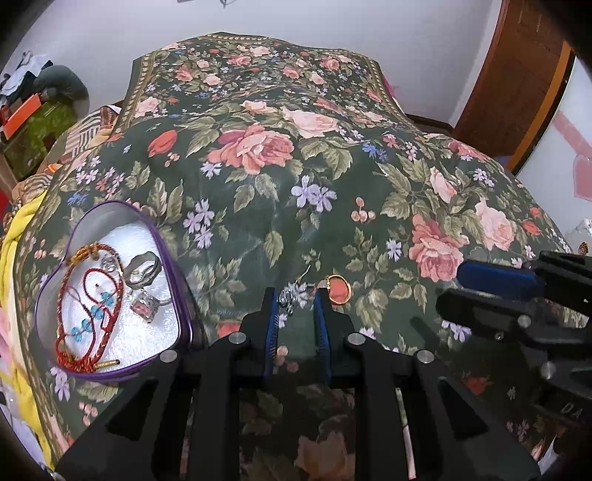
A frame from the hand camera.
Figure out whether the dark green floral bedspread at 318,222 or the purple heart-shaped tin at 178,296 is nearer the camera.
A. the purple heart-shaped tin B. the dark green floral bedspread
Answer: A.
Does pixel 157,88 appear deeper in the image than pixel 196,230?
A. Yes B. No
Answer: A.
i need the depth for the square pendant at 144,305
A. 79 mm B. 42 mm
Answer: A.
